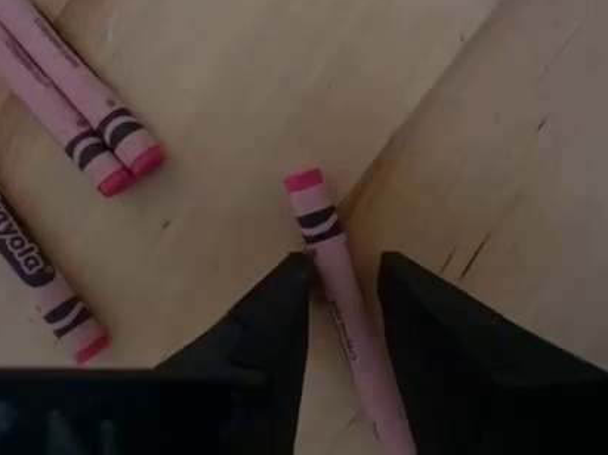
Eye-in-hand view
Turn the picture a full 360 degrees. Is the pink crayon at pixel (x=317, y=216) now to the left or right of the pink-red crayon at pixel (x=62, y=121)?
right
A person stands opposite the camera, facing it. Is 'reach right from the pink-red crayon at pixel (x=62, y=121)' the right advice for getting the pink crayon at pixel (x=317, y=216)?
no
